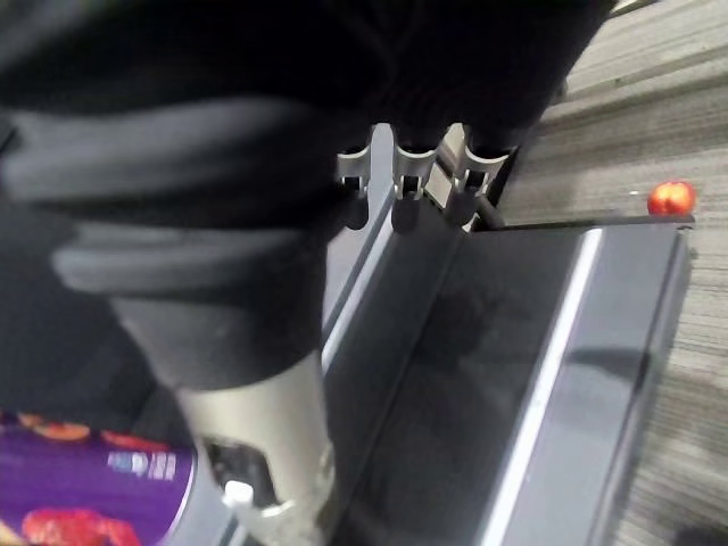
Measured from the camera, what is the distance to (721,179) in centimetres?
53.8

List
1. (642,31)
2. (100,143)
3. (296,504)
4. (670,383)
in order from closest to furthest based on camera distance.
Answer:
(100,143), (296,504), (670,383), (642,31)

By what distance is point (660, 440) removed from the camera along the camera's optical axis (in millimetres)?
450

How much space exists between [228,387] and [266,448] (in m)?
0.027

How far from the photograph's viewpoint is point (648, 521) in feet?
1.391

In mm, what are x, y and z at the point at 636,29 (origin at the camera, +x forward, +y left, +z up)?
(766, -641, 584)

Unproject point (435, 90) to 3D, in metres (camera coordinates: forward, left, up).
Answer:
(0.076, -0.018, 0.043)

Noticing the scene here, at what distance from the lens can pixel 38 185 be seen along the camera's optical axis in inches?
1.89

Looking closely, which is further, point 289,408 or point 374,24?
point 289,408

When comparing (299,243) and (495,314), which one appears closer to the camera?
(299,243)

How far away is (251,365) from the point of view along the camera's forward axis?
0.077m

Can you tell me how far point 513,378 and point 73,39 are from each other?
540 mm

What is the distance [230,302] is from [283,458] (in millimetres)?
59

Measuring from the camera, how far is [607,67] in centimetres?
77.6

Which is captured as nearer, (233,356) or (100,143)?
(100,143)

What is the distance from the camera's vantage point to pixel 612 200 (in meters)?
0.647

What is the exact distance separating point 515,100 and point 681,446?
579 mm

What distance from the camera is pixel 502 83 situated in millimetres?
74

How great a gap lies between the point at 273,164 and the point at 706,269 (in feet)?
2.269

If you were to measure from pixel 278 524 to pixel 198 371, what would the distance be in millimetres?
71

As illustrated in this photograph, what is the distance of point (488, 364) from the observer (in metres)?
0.517

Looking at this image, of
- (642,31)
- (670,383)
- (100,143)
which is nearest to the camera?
(100,143)

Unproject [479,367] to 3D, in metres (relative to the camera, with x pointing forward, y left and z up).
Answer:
(0.525, -0.190, -0.126)
